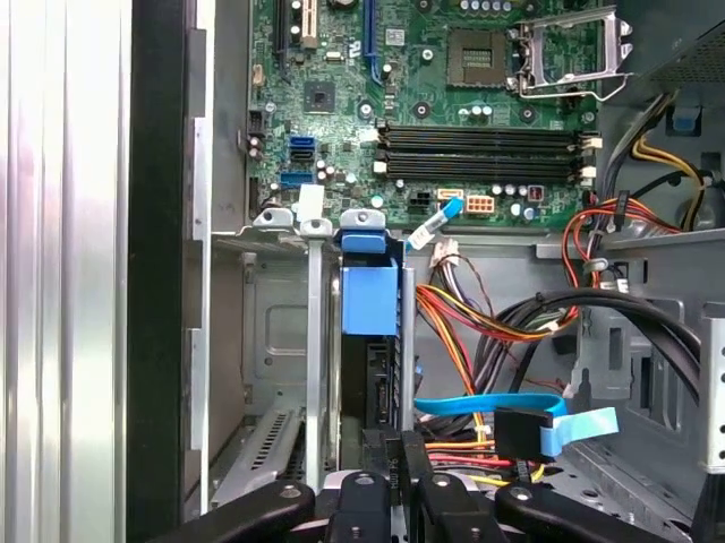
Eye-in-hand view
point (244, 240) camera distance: 20.7 cm
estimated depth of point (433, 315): 26.9 cm
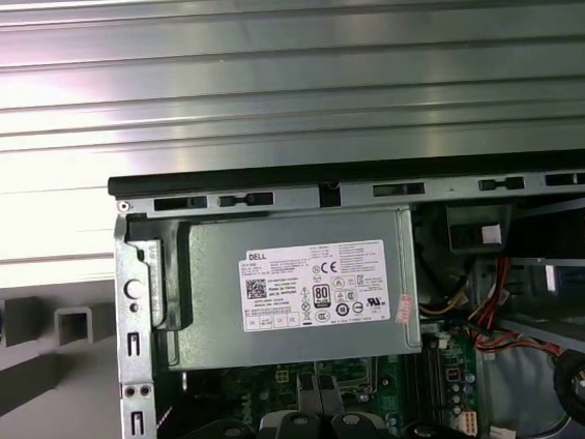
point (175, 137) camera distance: 38.3 cm
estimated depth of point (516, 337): 32.9 cm
